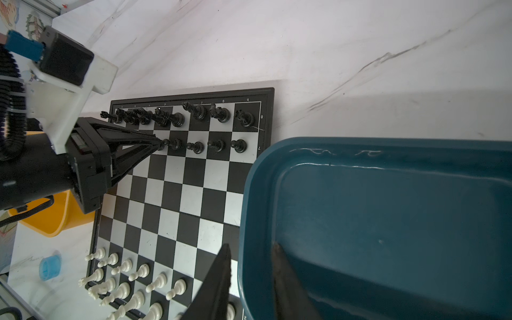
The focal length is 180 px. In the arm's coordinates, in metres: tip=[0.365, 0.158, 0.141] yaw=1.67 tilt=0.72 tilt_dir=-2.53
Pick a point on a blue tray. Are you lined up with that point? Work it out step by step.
Blue tray: at (386, 217)
Spot straight below the gripper: (289, 212)
Error right in the picture ≈ 0.094 m
Error up in the picture ≈ 0.002 m
Picture right, in the arm's axes = (cos(yaw), sin(yaw)) = (cos(1.67), sin(1.67)) = (-0.099, 0.995)
Picture up, in the arm's axes = (-sin(yaw), cos(yaw)) = (-0.995, -0.099)
Move = error right × picture right + error up × picture up = 0.094 × (-0.099, 0.995) + 0.002 × (-0.995, -0.099) = (-0.011, 0.093) m
Target = tip + move = (0.365, 0.158) + (-0.011, 0.093) = (0.354, 0.251) m
Length of the move = √((-0.011)² + 0.093²) = 0.094 m
Lined up (within 0.02 m)? 0.094 ≥ 0.02, so no
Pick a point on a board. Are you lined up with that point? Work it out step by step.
Board: at (168, 216)
Spot straight below the gripper: (289, 212)
Error right in the picture ≈ -0.169 m
Error up in the picture ≈ -0.012 m
Picture right, in the arm's axes = (cos(yaw), sin(yaw)) = (cos(1.67), sin(1.67)) = (-0.099, 0.995)
Picture up, in the arm's axes = (-sin(yaw), cos(yaw)) = (-0.995, -0.099)
Move = error right × picture right + error up × picture up = -0.169 × (-0.099, 0.995) + (-0.012) × (-0.995, -0.099) = (0.029, -0.167) m
Target = tip + move = (0.365, 0.158) + (0.029, -0.167) = (0.394, -0.009) m
Length of the move = √(0.029² + (-0.167)²) = 0.169 m
Lined up (within 0.02 m)? 0.169 ≥ 0.02, so no
